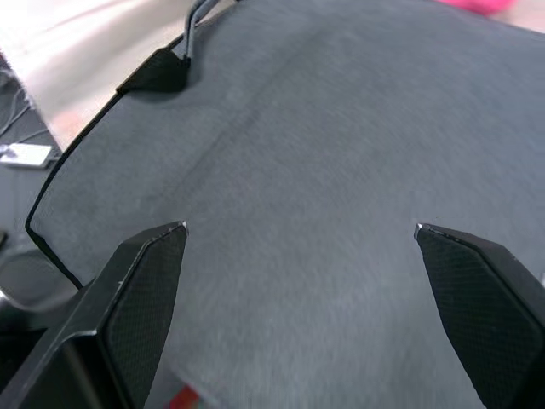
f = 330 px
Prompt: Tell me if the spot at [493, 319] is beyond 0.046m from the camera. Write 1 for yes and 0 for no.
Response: 1

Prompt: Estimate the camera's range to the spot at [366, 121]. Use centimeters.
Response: Somewhere near 22.9cm.

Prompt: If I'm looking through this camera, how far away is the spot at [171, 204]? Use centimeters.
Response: Roughly 21.1cm from the viewpoint.

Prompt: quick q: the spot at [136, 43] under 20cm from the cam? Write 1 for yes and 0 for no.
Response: 0

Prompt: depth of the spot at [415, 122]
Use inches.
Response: I'd say 8.9in.

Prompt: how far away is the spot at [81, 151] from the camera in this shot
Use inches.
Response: It's 9.5in away.

